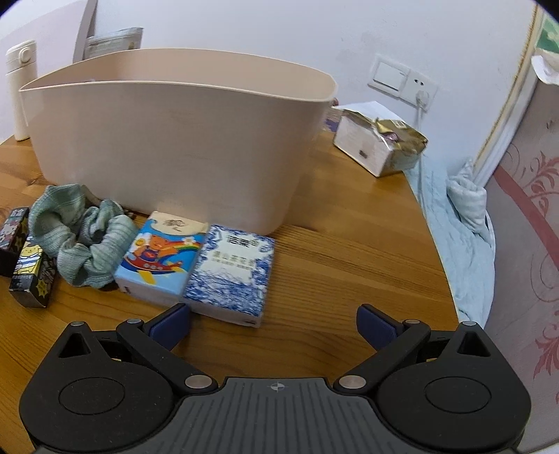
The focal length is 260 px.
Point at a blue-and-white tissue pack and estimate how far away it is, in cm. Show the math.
Pixel: (227, 283)
Endpoints: (194, 266), (267, 283)
Apparent size = sqrt((267 - 194)^2 + (283 - 266)^2) = 75 px
Actual size: about 4.7 cm
Distance from the camera = focal length * actual size / apparent size = 260 * 4.7 / 75 = 16.3 cm
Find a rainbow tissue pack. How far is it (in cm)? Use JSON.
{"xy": [156, 265], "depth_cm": 15.1}
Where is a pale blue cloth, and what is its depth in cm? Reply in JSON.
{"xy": [464, 241], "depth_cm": 42.3}
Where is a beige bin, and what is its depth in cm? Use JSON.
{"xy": [198, 134], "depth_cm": 13.3}
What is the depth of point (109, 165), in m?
0.157
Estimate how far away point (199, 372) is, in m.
0.062
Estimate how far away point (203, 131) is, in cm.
13.1
